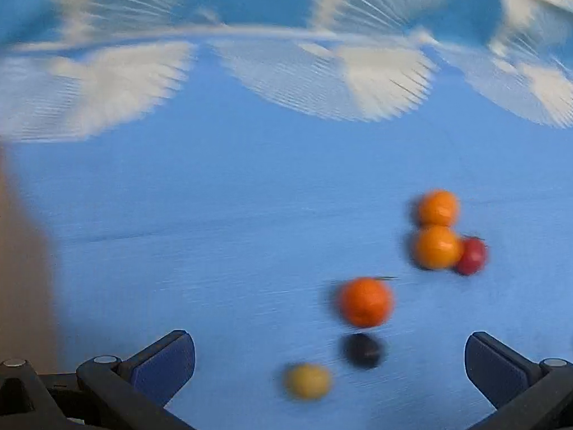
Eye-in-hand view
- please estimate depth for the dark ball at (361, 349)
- 11.2 in.
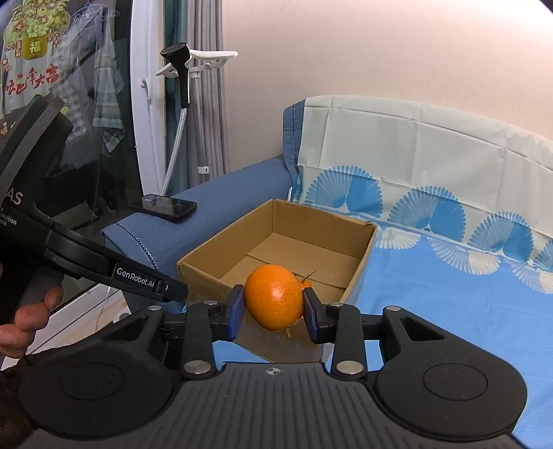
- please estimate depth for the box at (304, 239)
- 26.6 in.
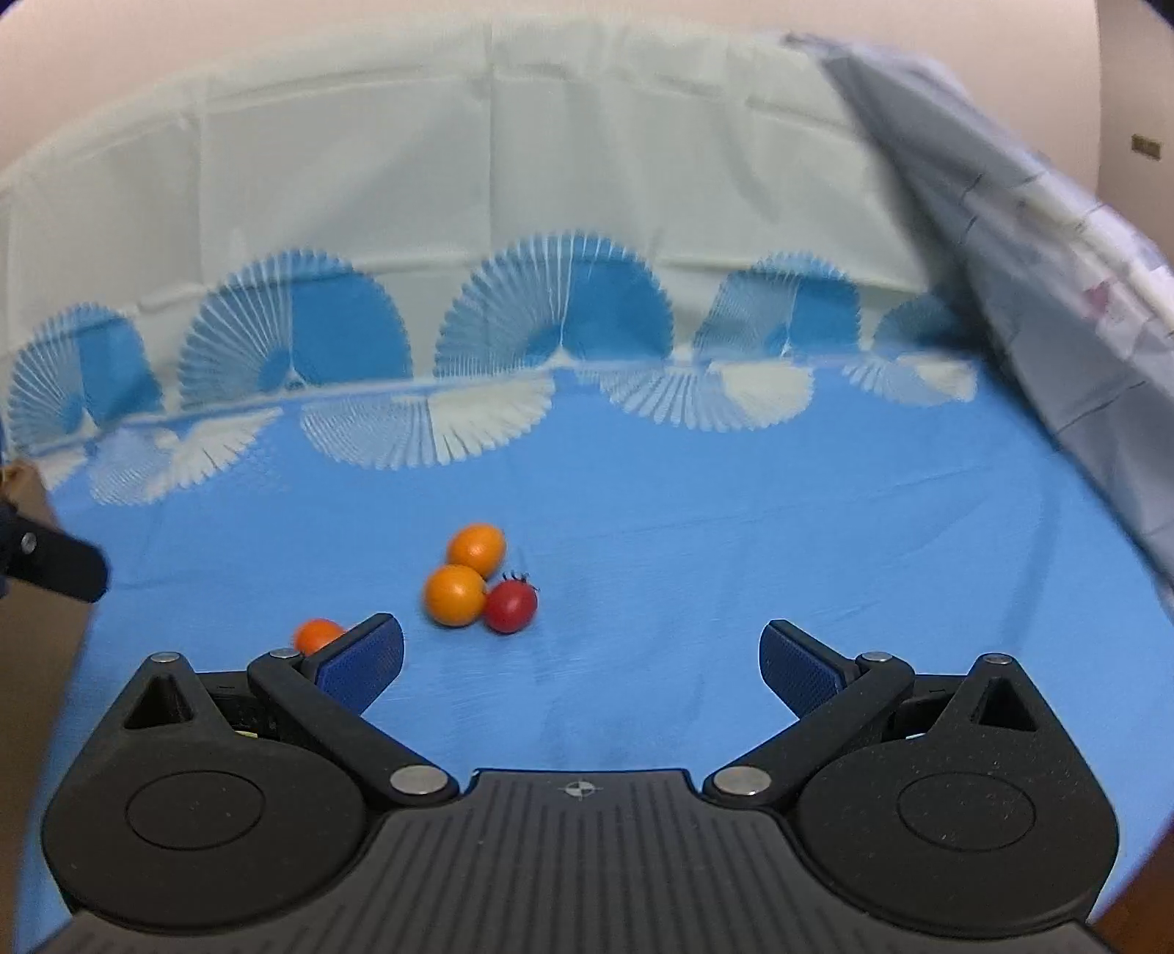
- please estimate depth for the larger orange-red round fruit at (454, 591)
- 12.2 in.
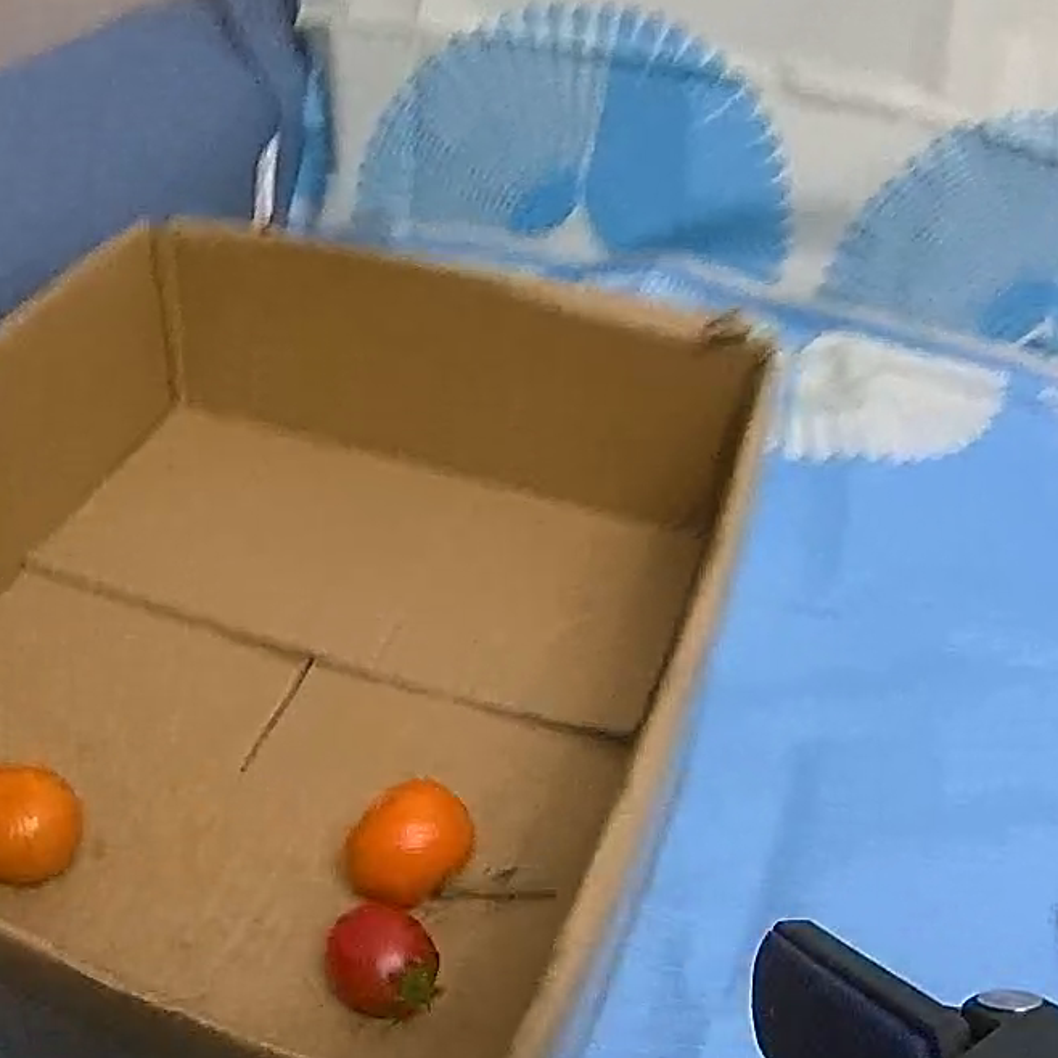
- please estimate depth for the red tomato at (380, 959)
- 12.9 in.
